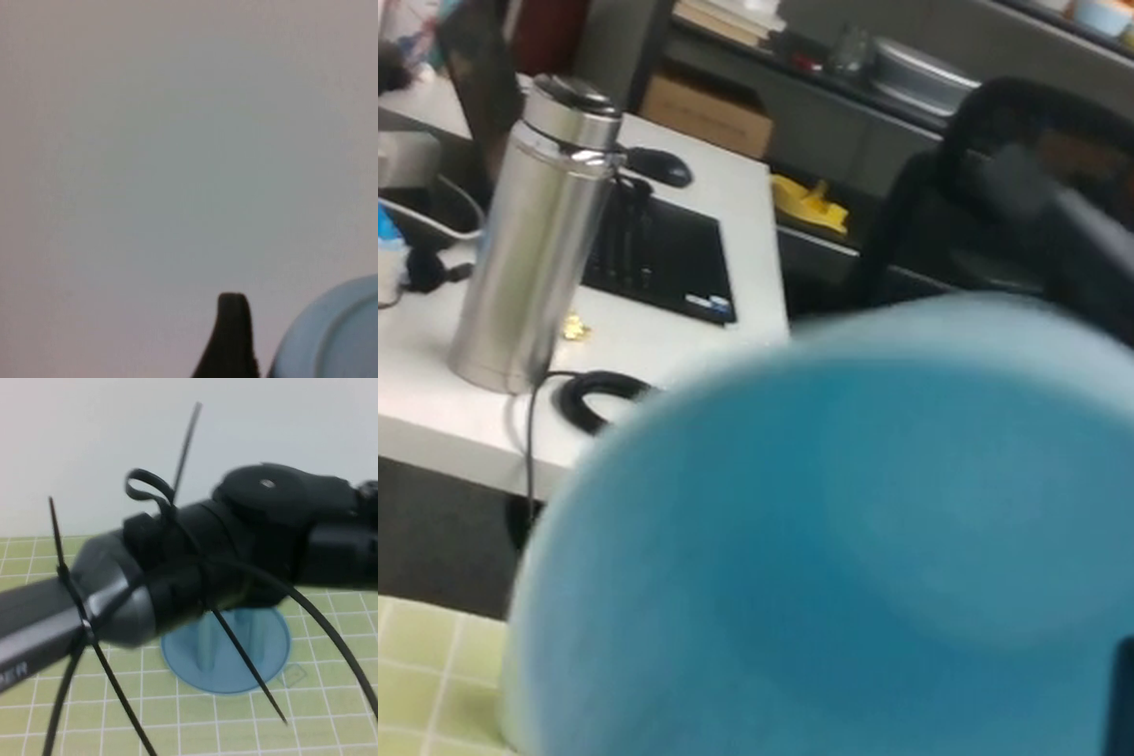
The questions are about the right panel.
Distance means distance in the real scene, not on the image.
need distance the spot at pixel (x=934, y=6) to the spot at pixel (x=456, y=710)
About 226.0 centimeters
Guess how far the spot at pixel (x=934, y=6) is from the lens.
About 253.4 centimeters
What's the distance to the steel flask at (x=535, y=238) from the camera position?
About 78.0 centimeters
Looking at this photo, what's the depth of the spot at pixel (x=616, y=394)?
About 85.9 centimeters
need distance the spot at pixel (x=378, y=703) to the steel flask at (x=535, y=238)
About 34.3 centimeters
